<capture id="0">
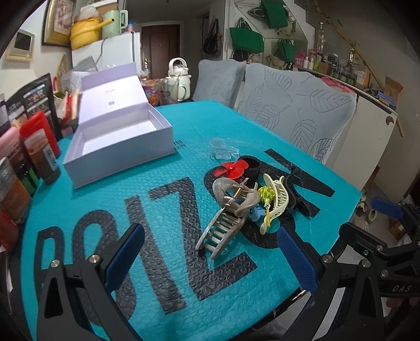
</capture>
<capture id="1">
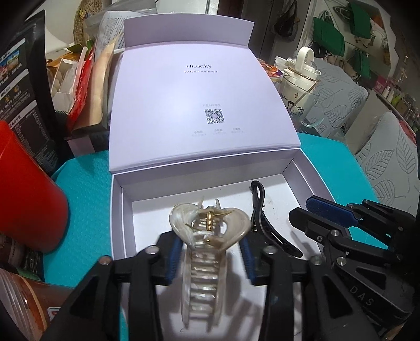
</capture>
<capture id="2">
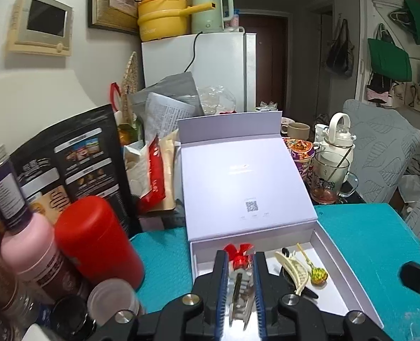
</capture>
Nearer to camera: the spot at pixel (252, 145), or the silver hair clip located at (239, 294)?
The silver hair clip located at (239, 294)

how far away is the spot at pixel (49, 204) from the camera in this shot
Roughly 0.286 m

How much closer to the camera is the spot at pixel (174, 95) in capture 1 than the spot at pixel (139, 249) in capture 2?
0.226 m

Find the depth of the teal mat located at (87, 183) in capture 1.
Roughly 0.174 m

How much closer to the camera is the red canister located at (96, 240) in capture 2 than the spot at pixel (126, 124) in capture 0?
0.170 m

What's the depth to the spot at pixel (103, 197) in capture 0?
Roughly 0.221 m

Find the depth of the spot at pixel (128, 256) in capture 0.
Roughly 0.079 m

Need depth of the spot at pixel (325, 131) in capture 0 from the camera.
Roughly 0.369 m

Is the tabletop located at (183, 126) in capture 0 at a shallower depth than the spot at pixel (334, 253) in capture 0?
No

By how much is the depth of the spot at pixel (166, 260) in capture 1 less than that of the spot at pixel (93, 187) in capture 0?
0.162 m

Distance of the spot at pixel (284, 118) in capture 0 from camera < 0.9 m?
Yes

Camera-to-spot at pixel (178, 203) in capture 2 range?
Roughly 0.412 m

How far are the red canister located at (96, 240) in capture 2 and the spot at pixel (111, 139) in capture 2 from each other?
Roughly 0.171 m

